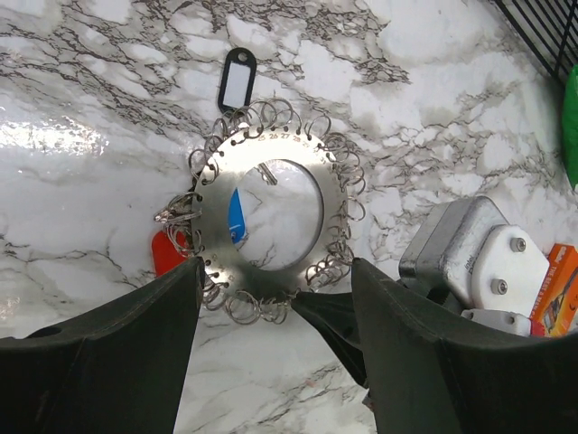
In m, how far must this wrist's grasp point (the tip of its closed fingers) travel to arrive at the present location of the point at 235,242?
0.12

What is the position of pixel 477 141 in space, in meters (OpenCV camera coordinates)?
(0.213, -0.091, 0.403)

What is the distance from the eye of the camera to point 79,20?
7.74 inches

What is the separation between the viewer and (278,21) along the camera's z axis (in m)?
0.26

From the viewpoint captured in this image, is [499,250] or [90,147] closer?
[499,250]

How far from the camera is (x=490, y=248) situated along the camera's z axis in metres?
0.12

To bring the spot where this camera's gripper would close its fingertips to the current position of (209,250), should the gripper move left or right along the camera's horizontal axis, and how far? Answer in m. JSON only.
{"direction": "left", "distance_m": 0.051}

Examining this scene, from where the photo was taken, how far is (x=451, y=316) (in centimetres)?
8.7

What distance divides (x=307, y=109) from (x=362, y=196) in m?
0.09

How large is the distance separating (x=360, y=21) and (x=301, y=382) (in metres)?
0.32

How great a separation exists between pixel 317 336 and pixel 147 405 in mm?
236

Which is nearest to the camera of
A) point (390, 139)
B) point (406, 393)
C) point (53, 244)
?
point (406, 393)

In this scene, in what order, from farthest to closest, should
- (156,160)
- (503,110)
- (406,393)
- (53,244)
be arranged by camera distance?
(503,110)
(156,160)
(53,244)
(406,393)

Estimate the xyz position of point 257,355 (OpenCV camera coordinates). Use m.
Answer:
(-0.027, 0.108, 0.283)

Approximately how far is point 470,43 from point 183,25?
310mm

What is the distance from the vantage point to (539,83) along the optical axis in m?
0.46

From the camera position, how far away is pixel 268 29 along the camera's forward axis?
10.06 inches

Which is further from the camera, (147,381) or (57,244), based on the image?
(57,244)

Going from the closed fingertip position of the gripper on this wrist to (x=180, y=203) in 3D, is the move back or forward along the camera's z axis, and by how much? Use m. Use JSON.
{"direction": "forward", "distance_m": 0.085}

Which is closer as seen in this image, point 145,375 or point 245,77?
point 145,375

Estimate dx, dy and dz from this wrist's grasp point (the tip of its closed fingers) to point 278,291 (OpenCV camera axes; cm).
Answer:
(-0.4, 3.7, 13.4)

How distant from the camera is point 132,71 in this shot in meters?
0.21

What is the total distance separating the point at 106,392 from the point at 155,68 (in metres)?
0.20

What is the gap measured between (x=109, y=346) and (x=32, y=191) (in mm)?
167

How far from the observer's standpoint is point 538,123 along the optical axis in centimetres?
46.9

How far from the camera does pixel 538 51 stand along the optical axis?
426 mm

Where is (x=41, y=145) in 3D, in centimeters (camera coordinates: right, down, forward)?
(-13.9, -4.2, 19.4)
